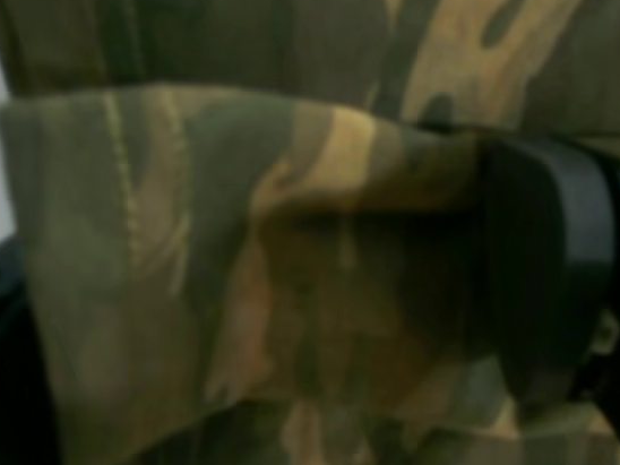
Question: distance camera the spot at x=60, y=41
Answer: 93 mm

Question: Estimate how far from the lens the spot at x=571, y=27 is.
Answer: 102 mm

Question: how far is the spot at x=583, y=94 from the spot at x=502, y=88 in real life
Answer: 14 mm

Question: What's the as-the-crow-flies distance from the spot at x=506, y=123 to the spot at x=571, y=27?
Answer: 20 mm

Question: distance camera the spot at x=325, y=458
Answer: 109 mm

